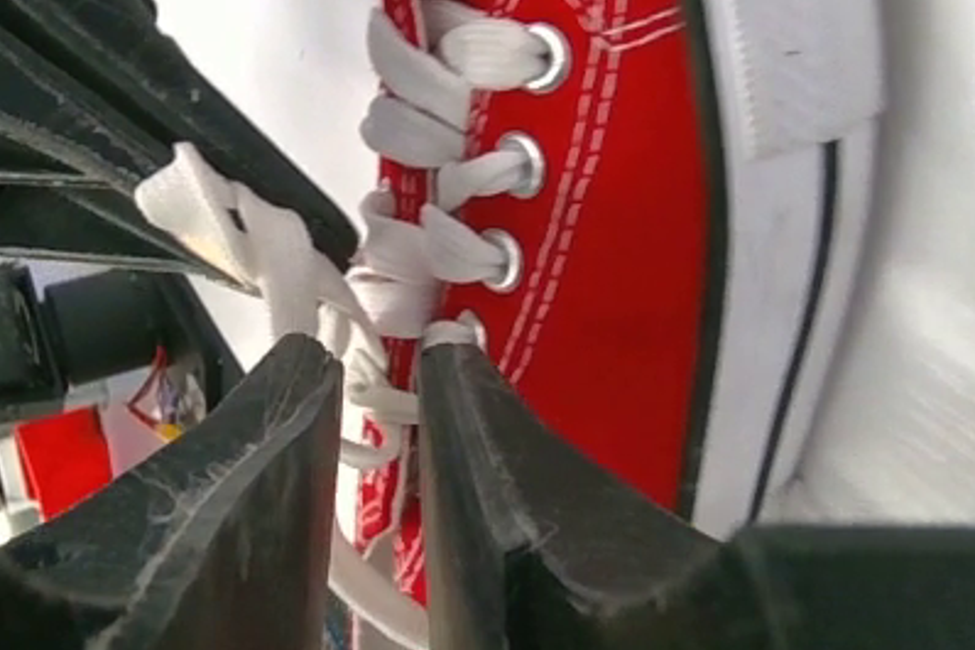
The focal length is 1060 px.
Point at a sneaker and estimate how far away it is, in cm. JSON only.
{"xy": [621, 38], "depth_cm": 14.3}
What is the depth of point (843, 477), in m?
0.174
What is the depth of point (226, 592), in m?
0.072
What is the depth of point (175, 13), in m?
0.490
